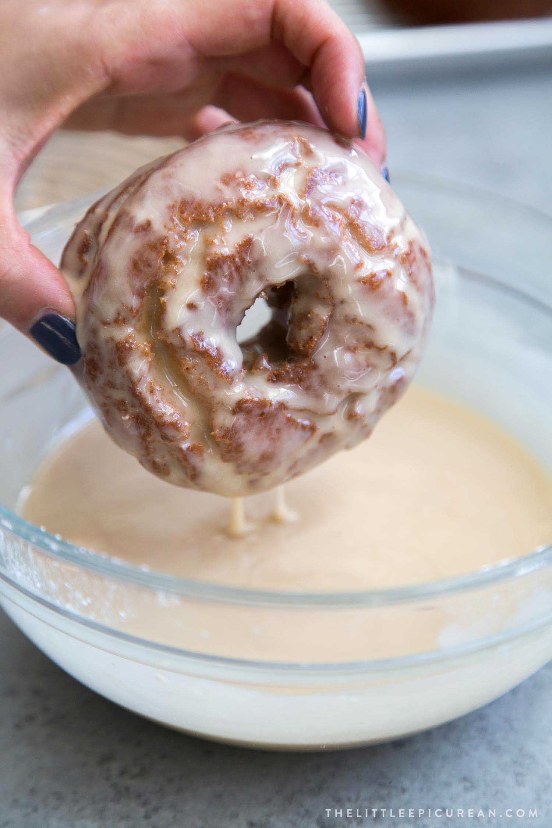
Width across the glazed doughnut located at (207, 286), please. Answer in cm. 8.4 centimetres
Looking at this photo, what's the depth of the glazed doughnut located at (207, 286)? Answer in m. 0.296 metres
